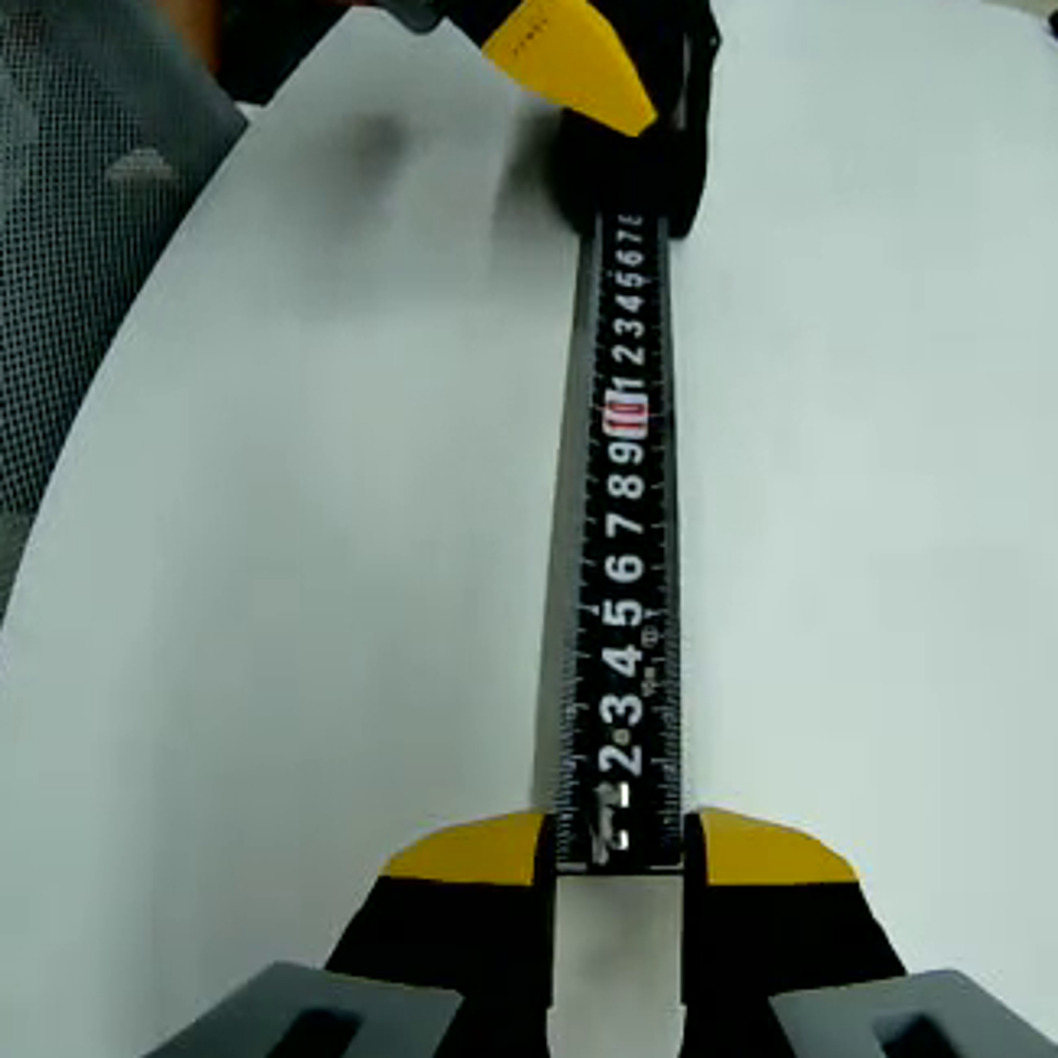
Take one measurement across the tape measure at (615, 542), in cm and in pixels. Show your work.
Actual span ≈ 2.0 cm
Edge pixels: (574, 542), (675, 542)
Apparent span = 675 - 574 = 101 px
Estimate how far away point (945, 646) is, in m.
0.152
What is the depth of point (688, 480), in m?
0.174
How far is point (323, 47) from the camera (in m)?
0.323
